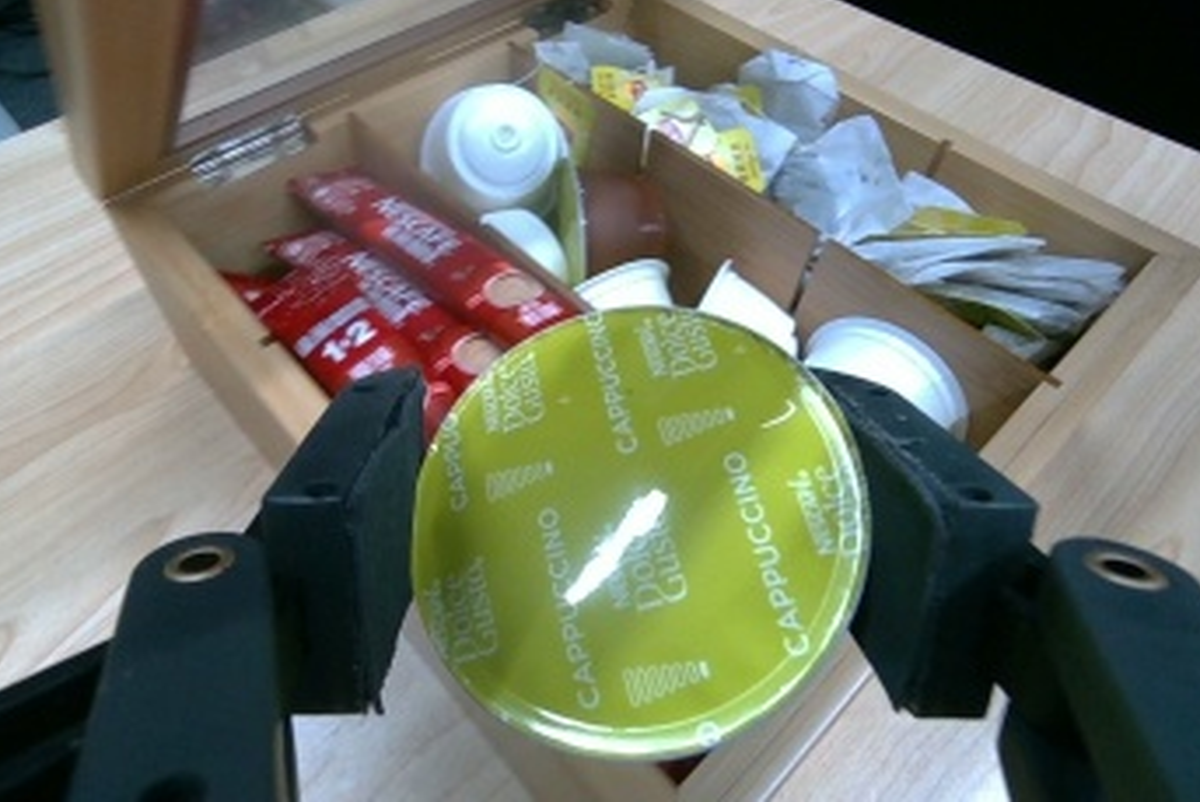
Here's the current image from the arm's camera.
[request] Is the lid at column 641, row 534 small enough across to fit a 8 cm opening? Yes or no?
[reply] Yes
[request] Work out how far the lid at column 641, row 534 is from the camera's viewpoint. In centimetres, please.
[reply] The depth is 7.3 cm.
